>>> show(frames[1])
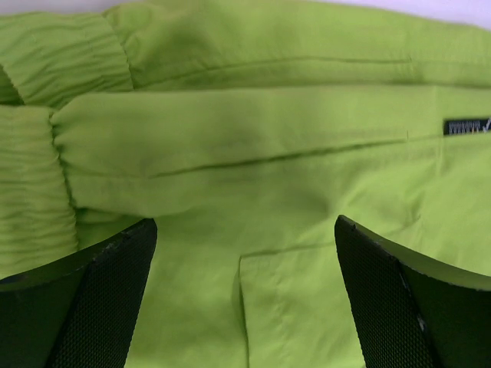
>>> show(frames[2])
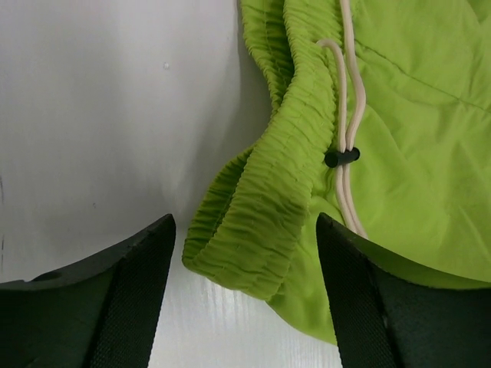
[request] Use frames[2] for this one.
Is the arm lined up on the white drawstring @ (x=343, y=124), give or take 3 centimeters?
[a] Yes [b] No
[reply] [b] No
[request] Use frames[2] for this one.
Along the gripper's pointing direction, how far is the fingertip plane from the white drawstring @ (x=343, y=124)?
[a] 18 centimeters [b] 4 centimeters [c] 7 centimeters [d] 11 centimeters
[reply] [b] 4 centimeters
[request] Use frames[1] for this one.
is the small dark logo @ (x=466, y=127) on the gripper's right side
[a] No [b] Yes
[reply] [b] Yes
